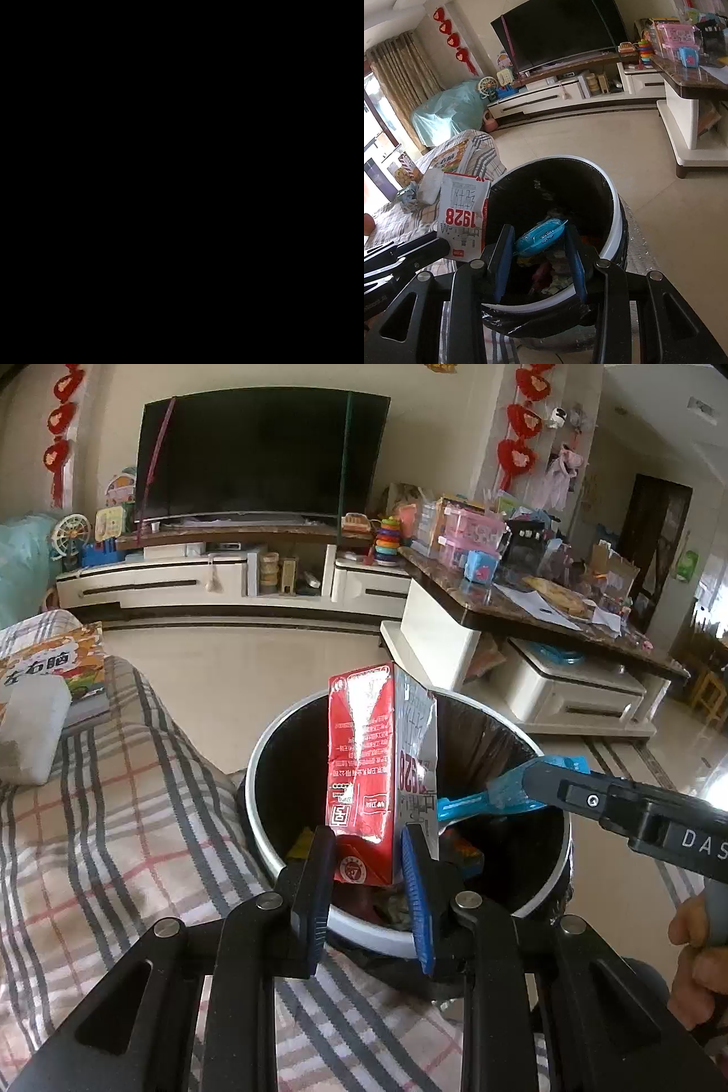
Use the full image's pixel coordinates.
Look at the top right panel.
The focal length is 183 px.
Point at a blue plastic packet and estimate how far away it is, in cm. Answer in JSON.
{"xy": [542, 237], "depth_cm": 10.8}
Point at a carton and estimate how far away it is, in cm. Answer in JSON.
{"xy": [463, 216], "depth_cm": 15.1}
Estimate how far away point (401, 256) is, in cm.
11.5
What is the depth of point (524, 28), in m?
1.247
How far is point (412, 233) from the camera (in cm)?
31.0
